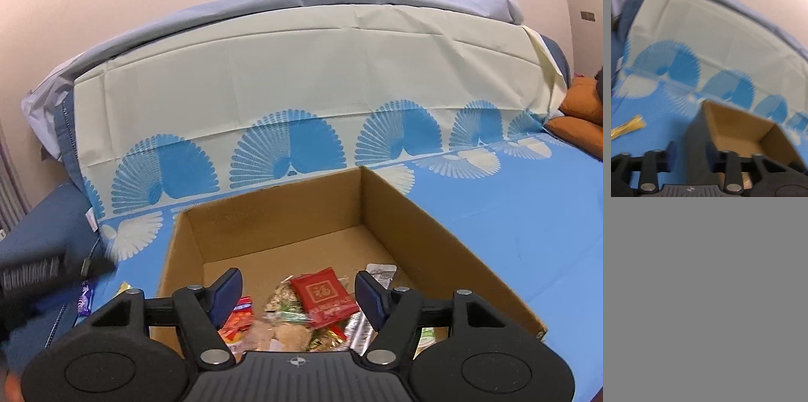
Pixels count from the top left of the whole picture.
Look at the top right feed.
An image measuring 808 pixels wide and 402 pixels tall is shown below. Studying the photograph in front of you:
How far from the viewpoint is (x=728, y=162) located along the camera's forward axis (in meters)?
0.086

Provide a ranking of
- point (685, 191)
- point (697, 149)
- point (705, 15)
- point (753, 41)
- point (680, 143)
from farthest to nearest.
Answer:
point (753, 41)
point (705, 15)
point (680, 143)
point (697, 149)
point (685, 191)

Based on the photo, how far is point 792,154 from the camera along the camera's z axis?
360 mm

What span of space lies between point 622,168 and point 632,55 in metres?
0.525

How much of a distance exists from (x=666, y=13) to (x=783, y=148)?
63.0 cm

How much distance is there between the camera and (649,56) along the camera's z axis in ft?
1.673

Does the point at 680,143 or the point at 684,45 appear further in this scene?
the point at 684,45

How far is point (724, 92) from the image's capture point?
0.652m

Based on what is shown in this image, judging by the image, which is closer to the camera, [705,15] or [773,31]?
[705,15]

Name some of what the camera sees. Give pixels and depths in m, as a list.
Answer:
- yellow snack bar (621, 129): 0.289 m

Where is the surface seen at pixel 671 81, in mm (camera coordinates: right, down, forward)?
(-151, -71, 571)

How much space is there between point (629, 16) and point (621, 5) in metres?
0.078

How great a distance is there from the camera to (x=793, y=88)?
0.764 m

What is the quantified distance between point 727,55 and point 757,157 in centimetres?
56.0

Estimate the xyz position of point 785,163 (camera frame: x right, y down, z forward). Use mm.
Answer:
(237, 188, 364)

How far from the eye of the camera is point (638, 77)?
1.704 ft

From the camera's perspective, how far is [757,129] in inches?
17.85

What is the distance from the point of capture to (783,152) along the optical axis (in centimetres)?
39.2
